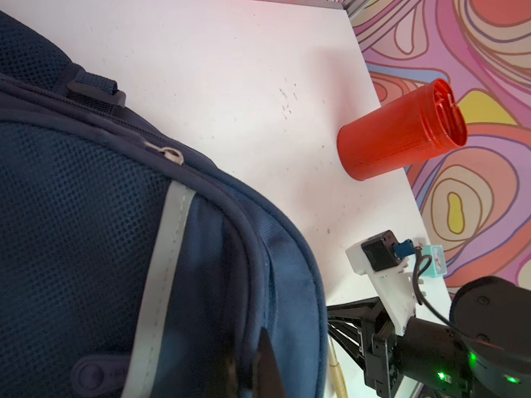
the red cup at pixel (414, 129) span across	0.096 m.
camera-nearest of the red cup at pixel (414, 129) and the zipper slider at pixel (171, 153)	The zipper slider.
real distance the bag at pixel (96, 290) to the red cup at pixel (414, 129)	0.432 m.
